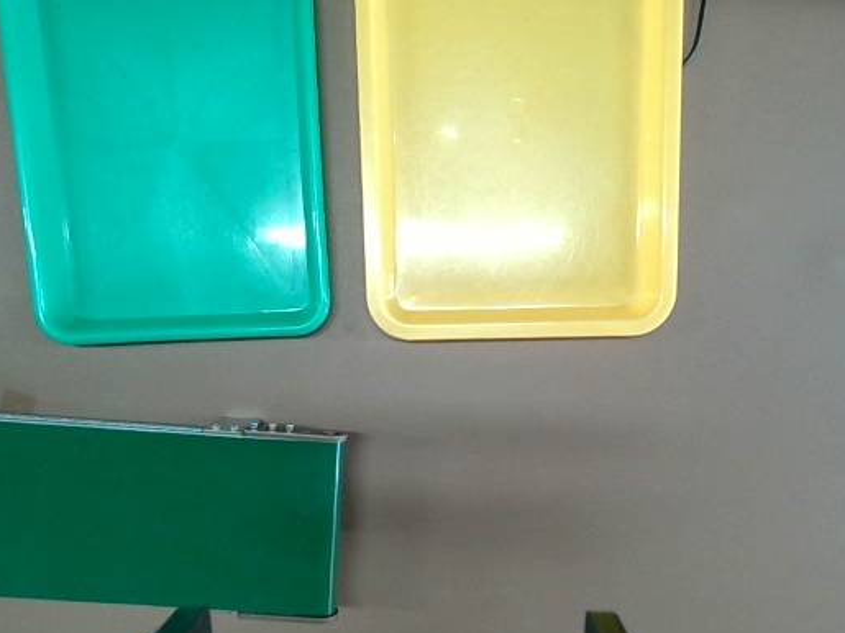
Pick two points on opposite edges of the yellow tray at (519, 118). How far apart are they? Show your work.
True size ≈ 26.3 cm
Edges: (363, 169), (676, 169)
Size in pixels = 676 - 363 = 313 px
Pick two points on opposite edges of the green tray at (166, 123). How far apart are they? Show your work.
True size ≈ 25.1 cm
Edges: (18, 175), (321, 158)
Size in pixels = √((321 - 18)² + (175 - 158)²) = 303 px
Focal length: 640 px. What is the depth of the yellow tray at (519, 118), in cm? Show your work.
Depth = focal length × true size / size in pixels = 640 × 26.3 / 313 = 53.8 cm
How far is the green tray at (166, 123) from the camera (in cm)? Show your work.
Depth = focal length × true size / size in pixels = 640 × 25.1 / 303 = 53.0 cm
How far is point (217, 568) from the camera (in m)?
0.522
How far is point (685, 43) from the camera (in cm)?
53.8
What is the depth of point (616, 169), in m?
0.550
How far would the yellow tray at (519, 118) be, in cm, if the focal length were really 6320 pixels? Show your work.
Depth = focal length × true size / size in pixels = 6320 × 26.3 / 313 = 531.0 cm
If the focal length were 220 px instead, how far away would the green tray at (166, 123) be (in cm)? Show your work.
Depth = focal length × true size / size in pixels = 220 × 25.1 / 303 = 18.2 cm
